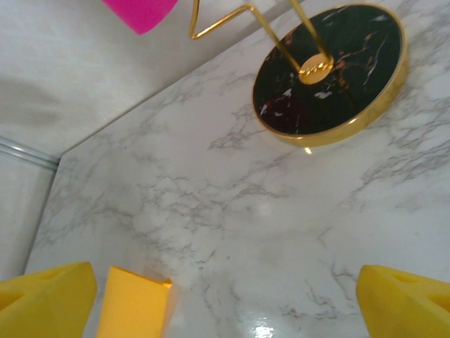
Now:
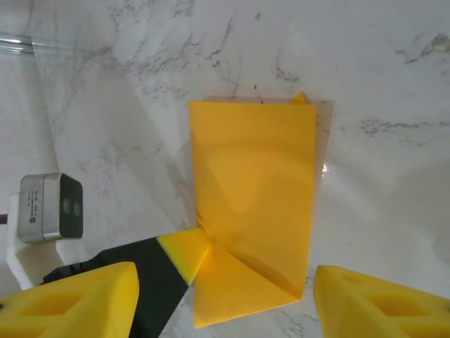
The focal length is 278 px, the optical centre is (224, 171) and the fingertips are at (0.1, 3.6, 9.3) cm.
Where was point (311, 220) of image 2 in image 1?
out of view
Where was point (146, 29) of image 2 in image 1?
[163, 222]
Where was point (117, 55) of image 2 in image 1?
[135, 223]
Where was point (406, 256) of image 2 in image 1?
out of view
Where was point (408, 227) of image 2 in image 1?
out of view
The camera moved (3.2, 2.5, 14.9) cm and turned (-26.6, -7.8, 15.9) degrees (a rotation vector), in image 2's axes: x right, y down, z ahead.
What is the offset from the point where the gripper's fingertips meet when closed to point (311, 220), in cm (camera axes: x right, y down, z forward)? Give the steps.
Match in image 1: out of view, so can't triangulate
Depth ≈ 13.9 cm
Right of the camera = (x − centre x) × depth / focal length = (311 − 224) × 13.9 / 278 = 4.3 cm
Down from the camera = (y − centre y) × depth / focal length = (220 − 171) × 13.9 / 278 = 2.5 cm
From the fingertips = (right, down, depth) − fingertips = (4.3, 2.5, 13.9) − (0.1, 3.6, 9.3) = (4.2, -1.1, 4.6) cm
If I closed now, would that point be between the fingertips? no
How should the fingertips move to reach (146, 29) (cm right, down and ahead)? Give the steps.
Match in image 1: (163, 222)
Lens distortion: small
Without the rotation = (163, 222) rotated by (26.6, 7.8, -15.9) degrees = (199, 102)
Parallax in y = 102 − 29 = 73 px
Pixels from centre = 102 − 171 = -69 px
Depth = (focal length × move down − pixels from centre × move ahead) / parallax = (278 × 2.5 − (-69) × 14.9) / 73 = (695 − (-1028.1)) / 73 = 1723.1 / 73 = 23.6 cm
Right of the camera ≈ -6.7 cm
Down from the camera ≈ -12.2 cm
From the fingertips = (right, down, depth) − fingertips = (-6.7, -12.2, 23.6) − (0.1, 3.6, 9.3) = (-6.8, -15.8, 14.3) cm
If I closed now, would that point be between the fingertips? no
